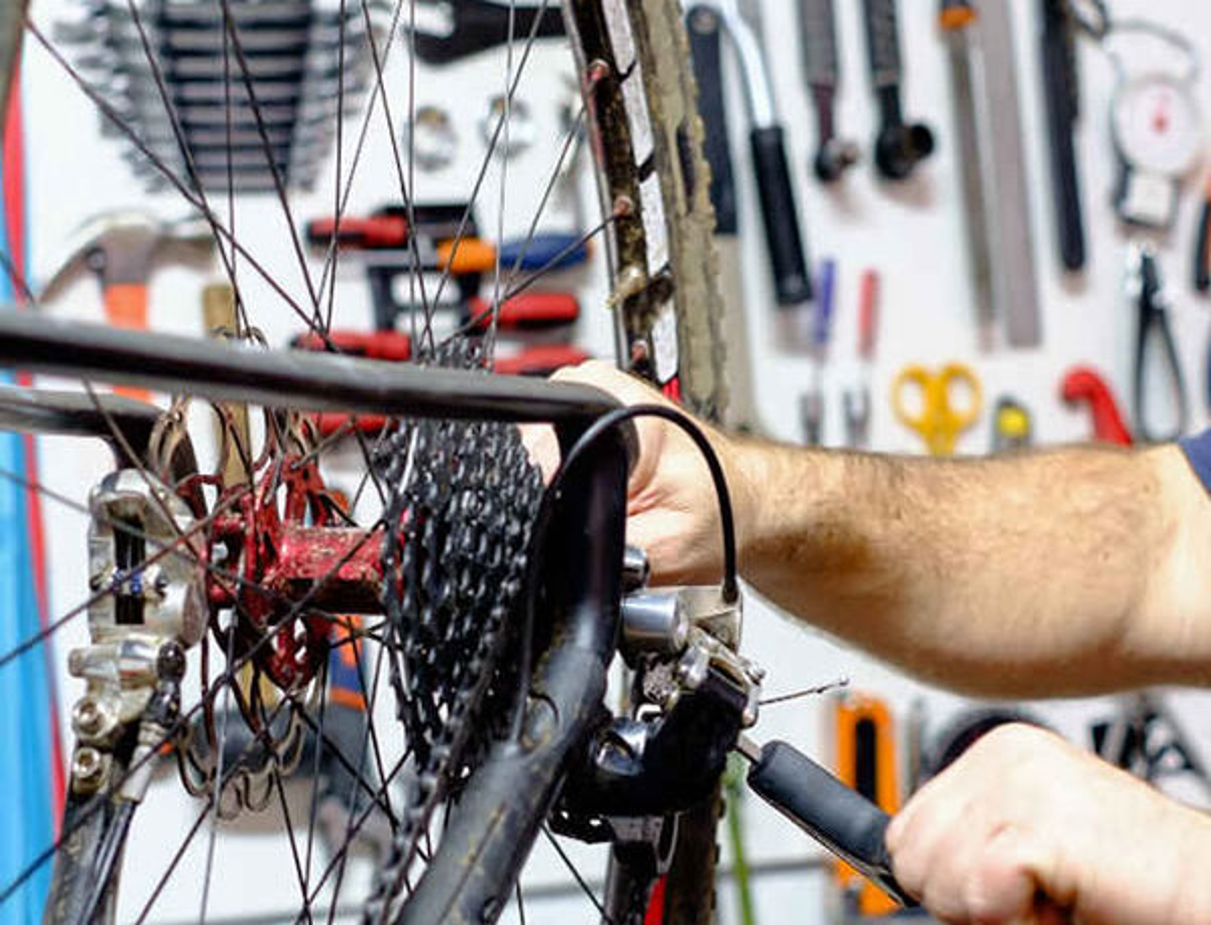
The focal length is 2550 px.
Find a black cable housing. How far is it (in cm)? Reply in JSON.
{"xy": [552, 501], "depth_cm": 93.9}
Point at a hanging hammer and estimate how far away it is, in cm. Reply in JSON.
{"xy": [130, 261], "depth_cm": 159.8}
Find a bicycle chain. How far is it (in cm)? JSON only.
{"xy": [449, 606], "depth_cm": 92.5}
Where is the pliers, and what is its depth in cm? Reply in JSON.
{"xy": [1145, 336], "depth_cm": 183.0}
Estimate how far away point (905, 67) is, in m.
1.79
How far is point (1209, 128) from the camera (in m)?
1.90
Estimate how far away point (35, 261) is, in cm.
159.3
